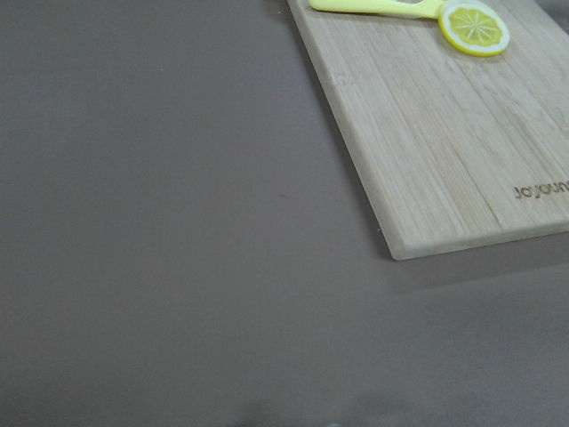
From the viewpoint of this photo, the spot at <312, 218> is 26 cm away.
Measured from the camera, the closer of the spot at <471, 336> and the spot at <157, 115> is the spot at <471, 336>.
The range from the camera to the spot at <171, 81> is 32 cm.
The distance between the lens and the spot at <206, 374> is 20 cm.
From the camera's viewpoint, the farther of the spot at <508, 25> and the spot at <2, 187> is the spot at <508, 25>.
